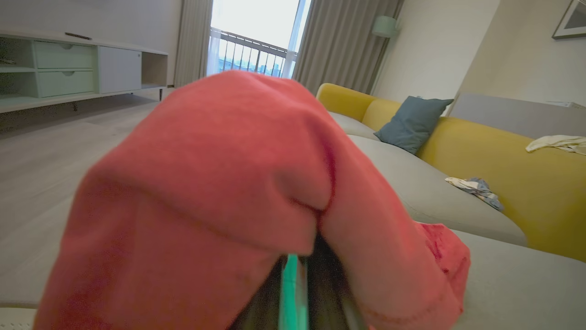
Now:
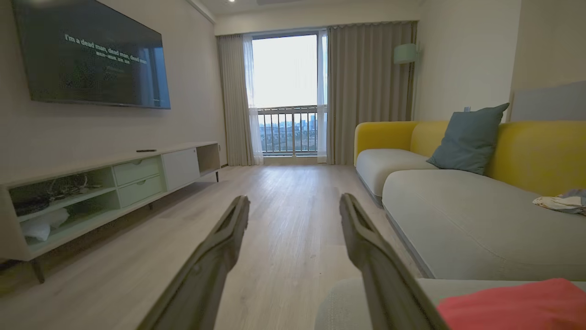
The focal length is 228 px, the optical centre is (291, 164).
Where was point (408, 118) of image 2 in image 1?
[366, 92]
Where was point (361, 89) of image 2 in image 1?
[334, 48]
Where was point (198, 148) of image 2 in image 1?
[143, 53]
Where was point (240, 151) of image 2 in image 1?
[191, 76]
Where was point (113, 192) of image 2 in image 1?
[30, 75]
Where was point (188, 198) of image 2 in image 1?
[123, 109]
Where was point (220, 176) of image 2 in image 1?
[164, 95]
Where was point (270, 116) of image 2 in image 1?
[234, 45]
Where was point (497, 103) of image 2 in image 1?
[445, 97]
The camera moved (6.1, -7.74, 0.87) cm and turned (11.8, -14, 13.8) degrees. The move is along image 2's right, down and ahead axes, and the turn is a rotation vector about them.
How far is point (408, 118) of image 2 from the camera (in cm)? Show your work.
In image 1: (366, 92)
Lens distortion: small
Corrected for the turn = (366, 92) rotated by (-11.8, 14, -13.8) degrees = (412, 113)
Parallax in y = 113 - 118 = -5 px, too small to triangulate
Depth ≈ 347.4 cm
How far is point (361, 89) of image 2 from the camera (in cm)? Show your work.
In image 1: (334, 48)
Lens distortion: small
Corrected for the turn = (334, 48) rotated by (-11.8, 14, -13.8) degrees = (365, 84)
Parallax in y = 84 - 89 = -5 px, too small to triangulate
Depth ≈ 347.3 cm
